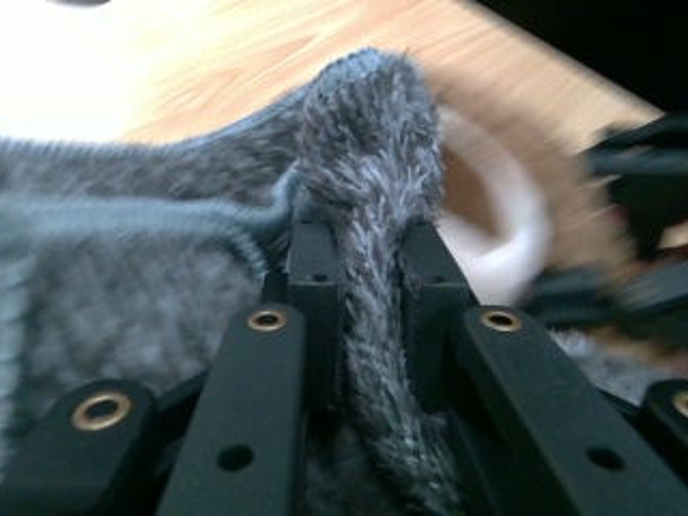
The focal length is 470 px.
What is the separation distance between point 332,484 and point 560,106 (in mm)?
340

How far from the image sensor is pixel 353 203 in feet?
0.336

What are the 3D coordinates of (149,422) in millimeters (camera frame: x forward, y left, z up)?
(59, 25, -21)

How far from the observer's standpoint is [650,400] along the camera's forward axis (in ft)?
0.207

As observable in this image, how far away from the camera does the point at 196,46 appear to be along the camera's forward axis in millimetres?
308

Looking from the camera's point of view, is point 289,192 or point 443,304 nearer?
point 443,304

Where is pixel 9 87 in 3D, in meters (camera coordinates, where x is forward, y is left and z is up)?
(0.257, 0.190, 0.097)

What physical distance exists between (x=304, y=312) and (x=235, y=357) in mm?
20

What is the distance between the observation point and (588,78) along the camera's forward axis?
0.373 meters

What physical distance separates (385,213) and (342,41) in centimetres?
28.2

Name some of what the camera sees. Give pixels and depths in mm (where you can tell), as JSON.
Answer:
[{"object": "grey knit", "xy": [368, 130], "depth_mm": 110}, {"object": "white muzzle", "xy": [502, 216]}]

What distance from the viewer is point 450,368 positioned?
0.085 metres

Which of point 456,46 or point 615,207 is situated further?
point 456,46

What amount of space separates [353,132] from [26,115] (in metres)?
0.230

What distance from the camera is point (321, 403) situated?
87mm

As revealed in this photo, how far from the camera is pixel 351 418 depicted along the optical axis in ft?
0.289

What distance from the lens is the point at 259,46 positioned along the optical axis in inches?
12.60

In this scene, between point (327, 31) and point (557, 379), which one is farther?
point (327, 31)
